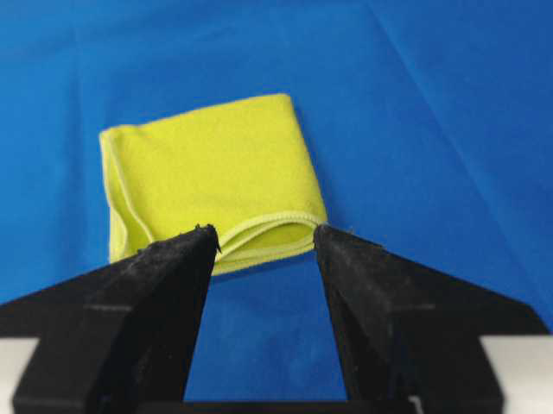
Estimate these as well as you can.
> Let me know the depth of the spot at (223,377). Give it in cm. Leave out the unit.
32.7
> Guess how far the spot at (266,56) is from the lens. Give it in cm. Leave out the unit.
51.9
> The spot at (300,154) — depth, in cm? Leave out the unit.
41.1
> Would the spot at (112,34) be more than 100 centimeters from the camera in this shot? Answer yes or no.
No.
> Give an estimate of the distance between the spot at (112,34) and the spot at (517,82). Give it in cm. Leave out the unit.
38.2
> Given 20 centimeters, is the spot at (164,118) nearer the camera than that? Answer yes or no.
No.
